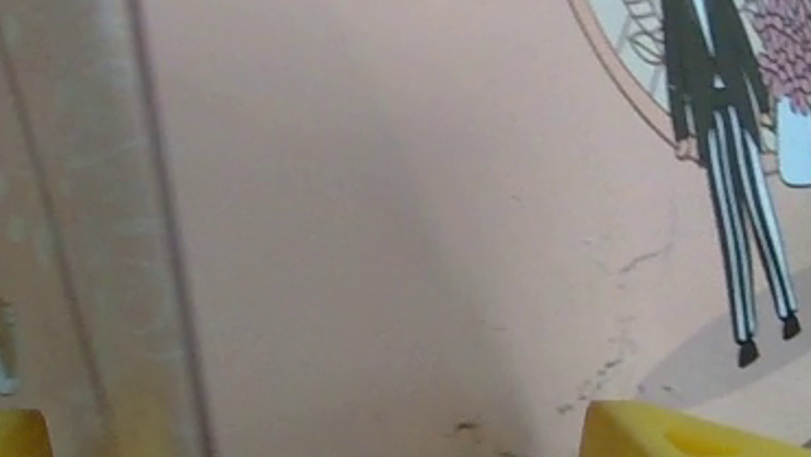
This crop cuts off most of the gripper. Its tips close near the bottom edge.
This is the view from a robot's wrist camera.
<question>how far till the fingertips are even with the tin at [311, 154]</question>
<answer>Approximately 7 mm.</answer>
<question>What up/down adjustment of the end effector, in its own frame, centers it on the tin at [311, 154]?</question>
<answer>33 mm up.</answer>
